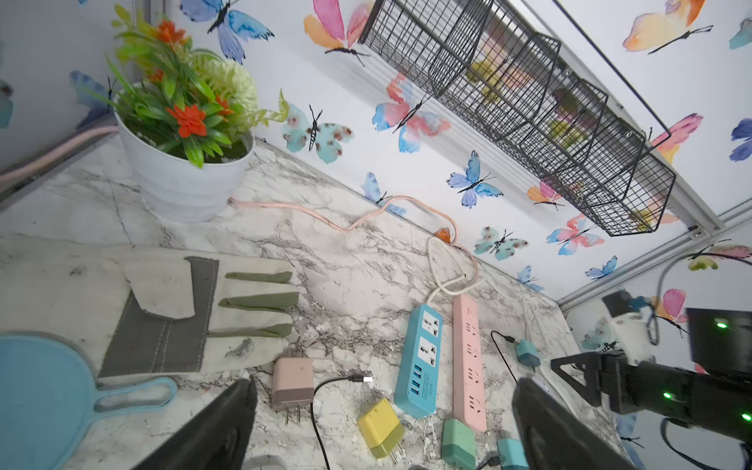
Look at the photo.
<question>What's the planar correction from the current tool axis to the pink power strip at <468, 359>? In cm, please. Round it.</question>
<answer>right by 15 cm, down by 29 cm</answer>
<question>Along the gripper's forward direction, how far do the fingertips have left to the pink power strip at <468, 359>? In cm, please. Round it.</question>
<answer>25 cm</answer>
